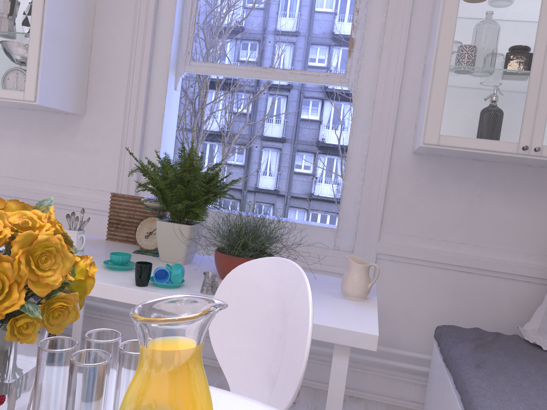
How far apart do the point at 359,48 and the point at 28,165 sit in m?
1.99

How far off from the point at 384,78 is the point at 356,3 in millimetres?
469

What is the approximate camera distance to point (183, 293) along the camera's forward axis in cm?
157

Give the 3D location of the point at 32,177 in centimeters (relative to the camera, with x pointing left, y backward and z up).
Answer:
(140, -276, 16)

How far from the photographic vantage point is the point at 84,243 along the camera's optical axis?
68.0 inches

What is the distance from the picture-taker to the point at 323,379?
242 cm

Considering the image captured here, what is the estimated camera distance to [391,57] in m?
2.31

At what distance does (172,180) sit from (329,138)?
4.01m

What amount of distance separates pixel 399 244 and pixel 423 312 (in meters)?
0.36

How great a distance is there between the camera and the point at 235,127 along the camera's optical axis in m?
5.95

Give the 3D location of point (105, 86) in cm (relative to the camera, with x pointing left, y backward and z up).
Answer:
(94, -264, 66)

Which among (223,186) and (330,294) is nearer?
(330,294)

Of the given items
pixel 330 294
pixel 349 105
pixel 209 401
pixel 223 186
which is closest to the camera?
pixel 209 401

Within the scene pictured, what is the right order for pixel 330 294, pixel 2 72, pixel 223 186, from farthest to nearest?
pixel 2 72
pixel 223 186
pixel 330 294

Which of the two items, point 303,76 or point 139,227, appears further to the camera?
point 303,76

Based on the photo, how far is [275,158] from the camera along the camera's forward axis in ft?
19.2

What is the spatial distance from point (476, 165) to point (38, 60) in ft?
7.08

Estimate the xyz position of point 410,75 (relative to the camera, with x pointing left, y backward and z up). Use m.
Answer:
(-0.67, -2.31, 0.63)

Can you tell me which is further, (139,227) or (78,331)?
(78,331)

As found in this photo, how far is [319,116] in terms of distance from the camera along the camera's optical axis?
573cm

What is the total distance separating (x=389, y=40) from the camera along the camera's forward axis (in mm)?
2320

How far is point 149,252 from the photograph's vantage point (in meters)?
2.11

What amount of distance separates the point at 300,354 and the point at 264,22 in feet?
6.78
